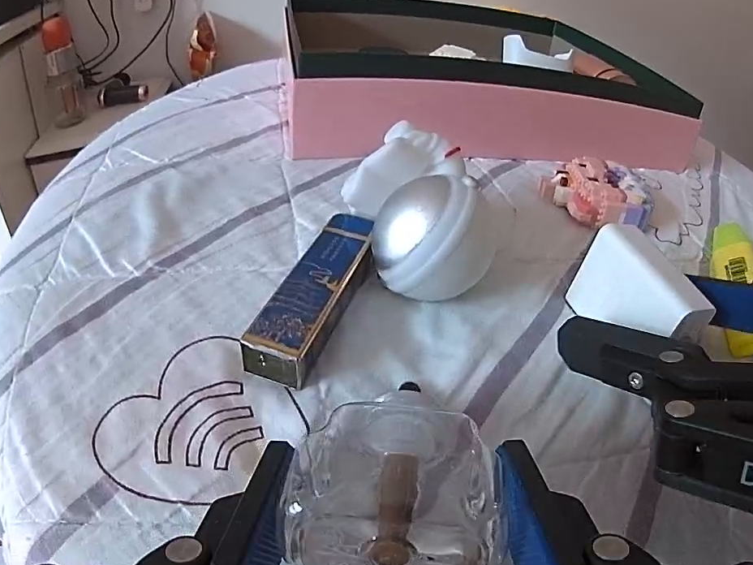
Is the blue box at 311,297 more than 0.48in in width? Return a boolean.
True
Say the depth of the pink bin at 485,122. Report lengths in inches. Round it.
10in
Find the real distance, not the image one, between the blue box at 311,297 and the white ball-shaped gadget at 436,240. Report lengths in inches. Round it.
2in
